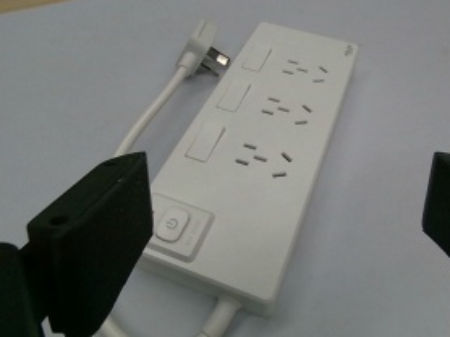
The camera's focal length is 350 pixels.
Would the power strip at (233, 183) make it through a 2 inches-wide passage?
No
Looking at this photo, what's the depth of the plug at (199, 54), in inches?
The camera is 10.3 inches from the plug at (199, 54).
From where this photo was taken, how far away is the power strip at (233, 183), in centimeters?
Roughly 19.7 centimeters from the viewpoint.
